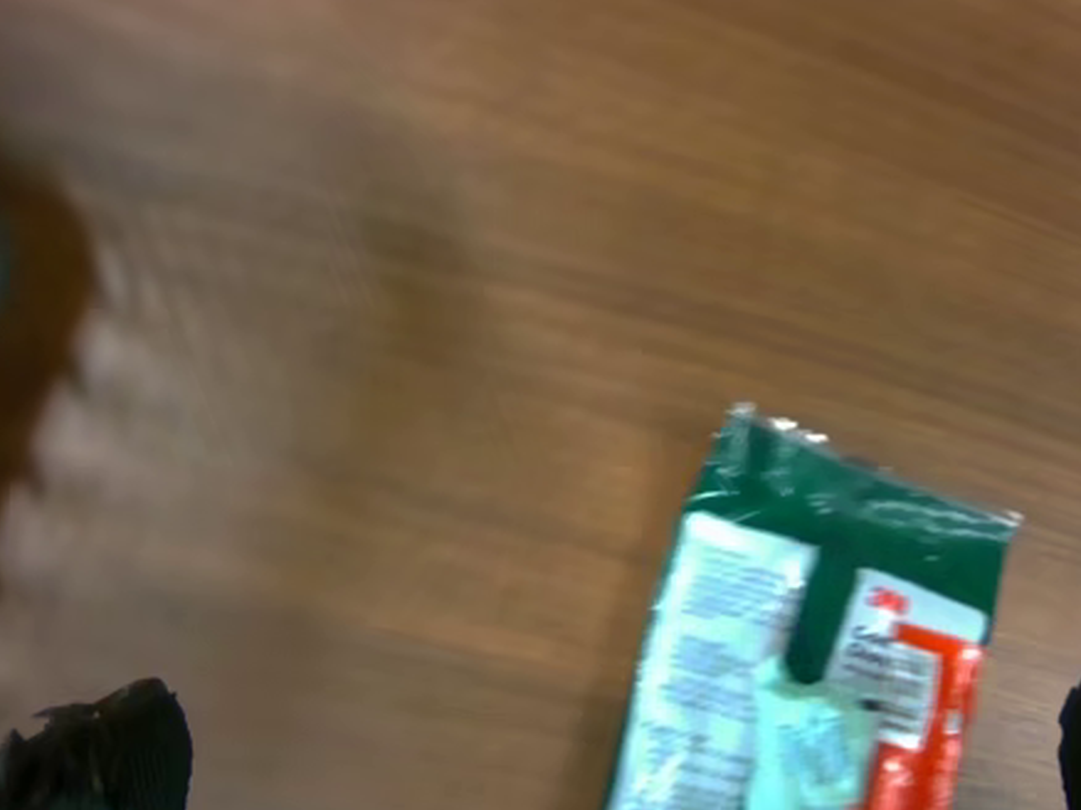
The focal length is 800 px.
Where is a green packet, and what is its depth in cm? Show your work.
Location: (749, 742)
Edge pixels: (647, 634), (918, 724)
Apparent size = √((918 − 647)² + (724 − 634)²) = 286 px
Actual size ≈ 9.7 cm
Distance = focal length × actual size / apparent size = 800 × 9.7 / 286 = 27.1 cm
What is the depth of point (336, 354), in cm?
29.4
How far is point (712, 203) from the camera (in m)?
0.334
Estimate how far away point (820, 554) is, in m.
0.310
